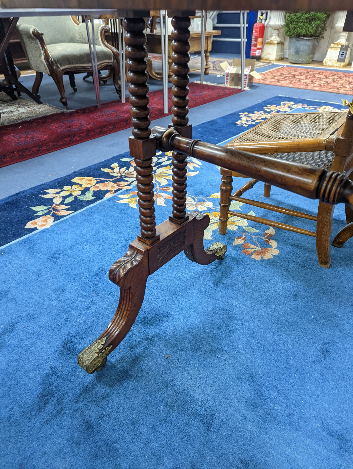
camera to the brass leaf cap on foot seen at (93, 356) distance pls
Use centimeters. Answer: 88.3
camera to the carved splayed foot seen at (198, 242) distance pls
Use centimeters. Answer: 100.1
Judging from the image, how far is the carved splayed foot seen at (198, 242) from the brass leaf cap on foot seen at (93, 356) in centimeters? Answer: 33.6
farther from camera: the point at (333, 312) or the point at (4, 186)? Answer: point at (4, 186)
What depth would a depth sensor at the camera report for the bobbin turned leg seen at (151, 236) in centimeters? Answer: 89.8
